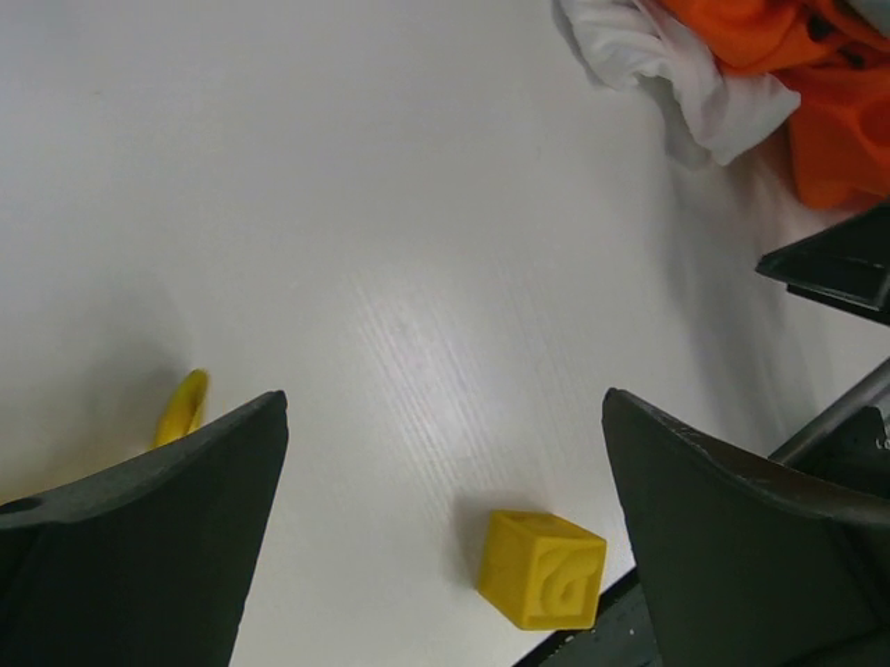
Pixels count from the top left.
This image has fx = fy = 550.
Hooking the orange garment at pixel (826, 54) and towing it rightward across the picture would take it which way, toward the centre or away from the centre?
A: away from the centre
B: toward the centre

A: away from the centre

If the image is split into two equal columns numbered 0 and 1 from the left, which holds the orange garment at pixel (826, 54), column 1 or column 0?
A: column 0
B: column 1

B: column 1

